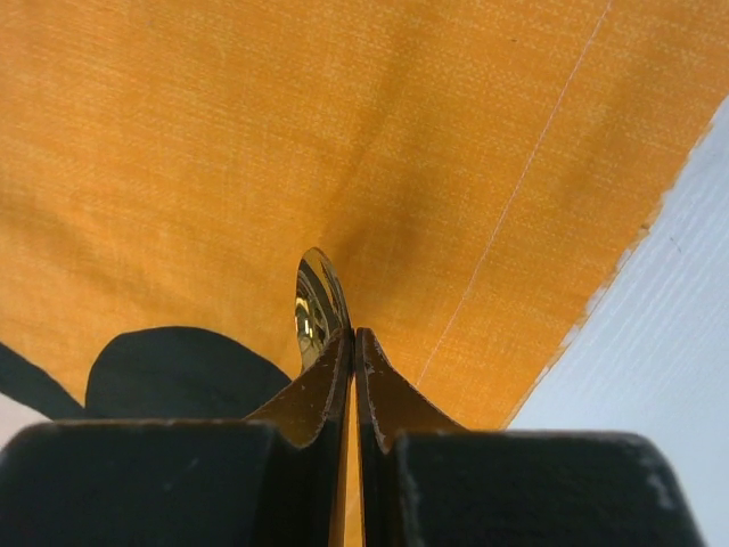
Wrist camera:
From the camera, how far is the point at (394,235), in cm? 17.1 centimeters
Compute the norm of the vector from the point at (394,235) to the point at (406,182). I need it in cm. 2.1 centimeters
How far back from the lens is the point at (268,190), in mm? 167 millimeters
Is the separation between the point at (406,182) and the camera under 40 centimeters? Yes
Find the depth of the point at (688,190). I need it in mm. 154 millimeters
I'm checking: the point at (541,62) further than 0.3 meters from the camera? No
